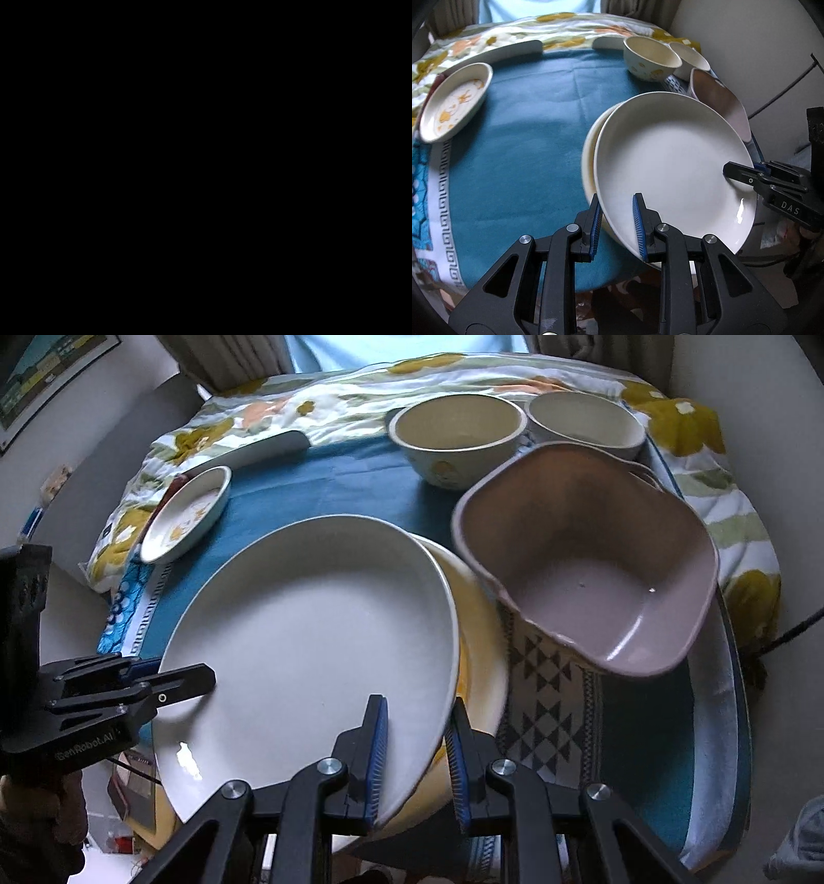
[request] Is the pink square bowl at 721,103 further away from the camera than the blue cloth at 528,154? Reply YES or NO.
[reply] YES
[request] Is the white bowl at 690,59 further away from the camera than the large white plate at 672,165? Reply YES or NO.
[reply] YES
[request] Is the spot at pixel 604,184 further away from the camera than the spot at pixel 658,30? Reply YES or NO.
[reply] NO
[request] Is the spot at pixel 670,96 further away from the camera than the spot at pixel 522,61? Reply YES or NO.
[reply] NO
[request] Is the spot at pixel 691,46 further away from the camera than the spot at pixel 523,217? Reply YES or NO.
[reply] YES
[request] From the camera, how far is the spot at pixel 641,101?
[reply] 0.143 meters
